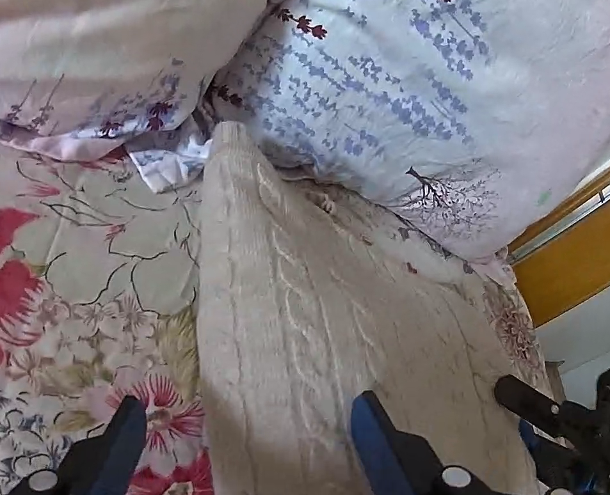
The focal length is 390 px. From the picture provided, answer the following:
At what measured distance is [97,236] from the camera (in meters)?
0.155

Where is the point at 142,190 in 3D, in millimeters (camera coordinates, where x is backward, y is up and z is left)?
(-191, 32, 83)

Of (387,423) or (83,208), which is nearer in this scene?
(387,423)

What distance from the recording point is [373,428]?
3.81 inches

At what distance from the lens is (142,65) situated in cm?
15.8

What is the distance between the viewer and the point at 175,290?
0.551ft

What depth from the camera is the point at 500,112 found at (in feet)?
0.891

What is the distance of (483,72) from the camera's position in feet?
0.811

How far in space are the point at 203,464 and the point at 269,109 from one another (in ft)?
0.674

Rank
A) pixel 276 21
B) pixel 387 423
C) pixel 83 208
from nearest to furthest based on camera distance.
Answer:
pixel 387 423, pixel 83 208, pixel 276 21

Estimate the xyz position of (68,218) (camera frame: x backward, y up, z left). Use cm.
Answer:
(-15.0, 1.6, 10.2)

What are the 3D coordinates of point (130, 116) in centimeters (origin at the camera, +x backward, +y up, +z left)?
(-18.3, 7.2, 8.8)

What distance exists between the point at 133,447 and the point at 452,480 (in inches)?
3.22

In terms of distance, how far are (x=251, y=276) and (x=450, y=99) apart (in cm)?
20.6

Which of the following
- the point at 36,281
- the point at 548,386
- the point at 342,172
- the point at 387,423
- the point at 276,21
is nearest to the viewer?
the point at 387,423

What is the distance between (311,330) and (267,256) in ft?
0.117

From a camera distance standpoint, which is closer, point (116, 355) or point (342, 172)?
point (116, 355)

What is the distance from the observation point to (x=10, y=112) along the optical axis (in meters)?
0.137

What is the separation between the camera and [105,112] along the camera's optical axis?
0.558ft

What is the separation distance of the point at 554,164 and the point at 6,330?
0.437 m

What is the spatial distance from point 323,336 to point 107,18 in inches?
6.31

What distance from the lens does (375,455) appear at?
91mm

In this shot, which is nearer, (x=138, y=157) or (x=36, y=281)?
(x=36, y=281)
